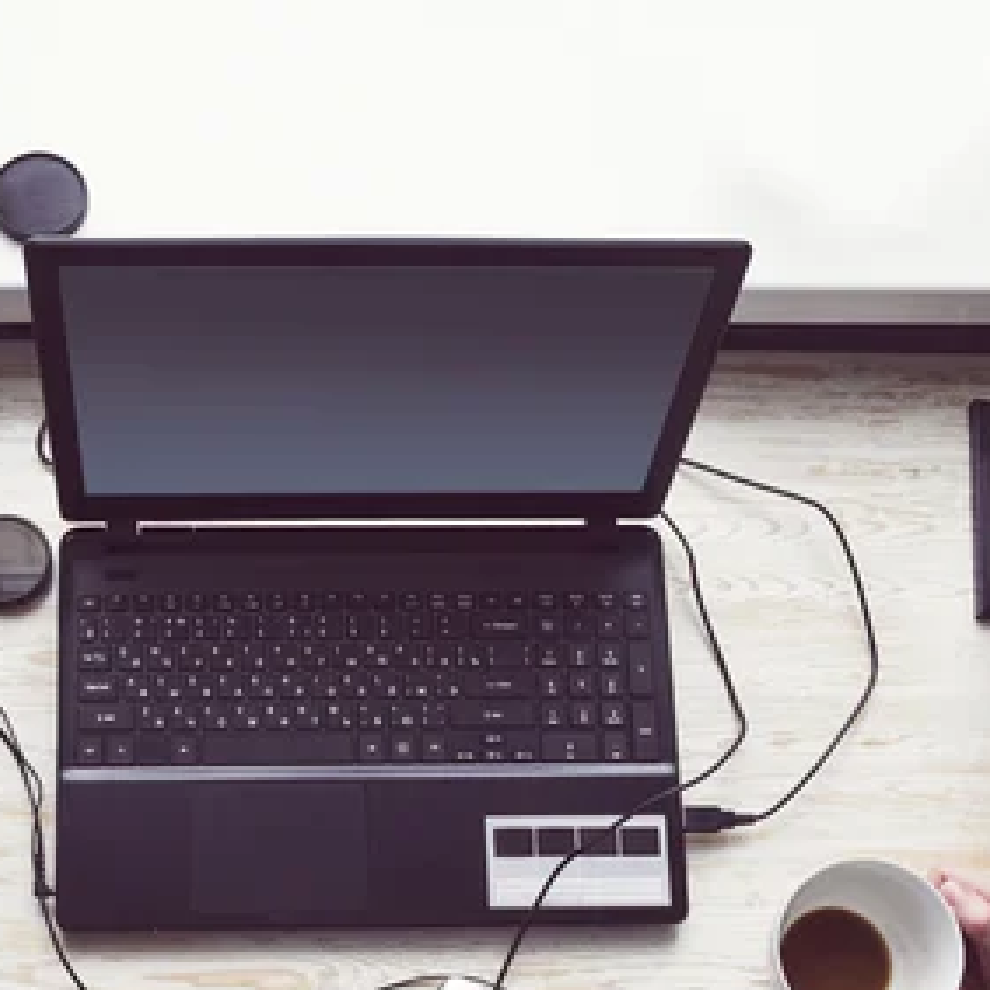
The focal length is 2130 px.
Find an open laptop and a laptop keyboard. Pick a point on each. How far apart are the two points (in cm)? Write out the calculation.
Open laptop: pixel (365, 575), depth ~ 130.3 cm
Laptop keyboard: pixel (365, 676), depth ~ 129.3 cm
Offset in the image plane ~ 6.2 cm
Depth offset = 130.3 - 129.3 = 1.0 cm
Distance = sqrt(offset in the image plane**2 + depth offset**2) = sqrt(6.2**2 + 1.0**2) = 6.3 cm
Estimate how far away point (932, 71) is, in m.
1.395
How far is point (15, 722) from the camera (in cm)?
129.8
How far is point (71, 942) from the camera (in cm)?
126.2
